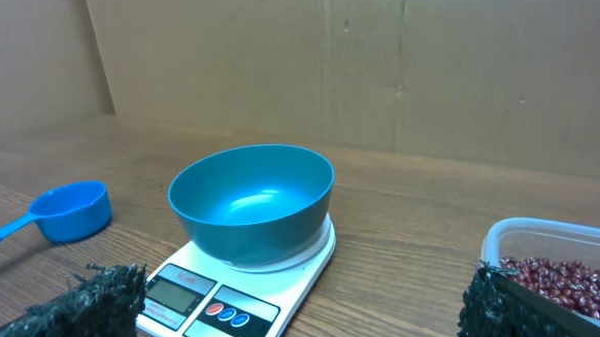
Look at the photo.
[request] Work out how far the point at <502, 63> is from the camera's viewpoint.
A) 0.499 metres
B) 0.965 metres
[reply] A) 0.499 metres
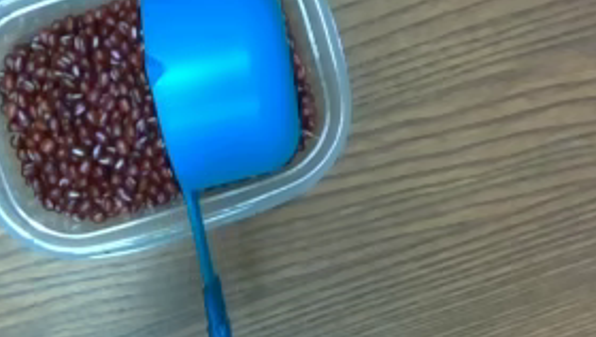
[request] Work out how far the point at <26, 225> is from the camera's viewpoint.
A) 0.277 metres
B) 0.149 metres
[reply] A) 0.277 metres
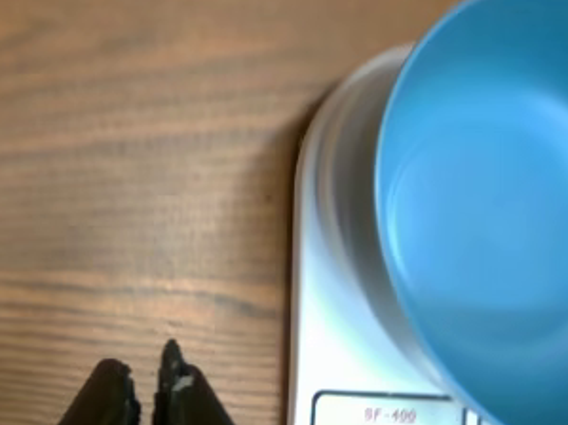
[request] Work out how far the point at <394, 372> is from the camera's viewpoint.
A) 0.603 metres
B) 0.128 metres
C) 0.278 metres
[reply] C) 0.278 metres
